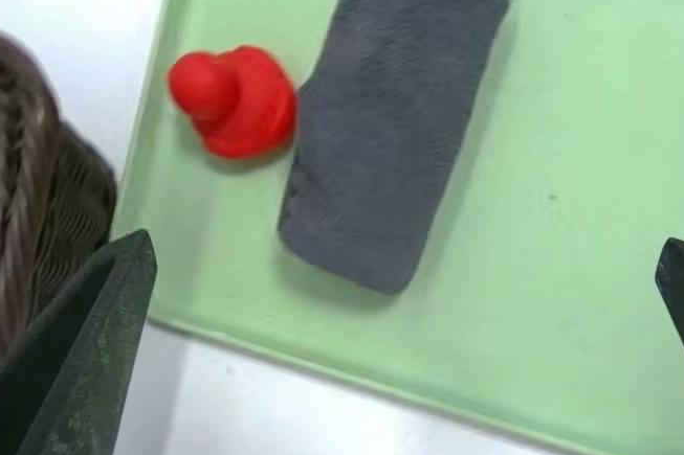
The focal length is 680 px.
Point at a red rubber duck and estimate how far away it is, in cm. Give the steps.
Pixel: (232, 91)
Endpoints: (205, 51), (272, 149)
Span in pixels = √((272 - 205)² + (149 - 51)²) = 119 px
Real span ≈ 4.5 cm
Depth = focal length × real span / span in pixels = 680 × 4.5 / 119 = 25.7 cm
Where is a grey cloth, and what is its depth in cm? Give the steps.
Pixel: (423, 4)
Endpoints: (312, 75), (467, 127)
Span in pixels = √((467 - 312)² + (127 - 75)²) = 163 px
Real span ≈ 5.7 cm
Depth = focal length × real span / span in pixels = 680 × 5.7 / 163 = 23.8 cm
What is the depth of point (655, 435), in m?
0.24
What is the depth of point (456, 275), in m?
0.27
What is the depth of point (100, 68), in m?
0.33
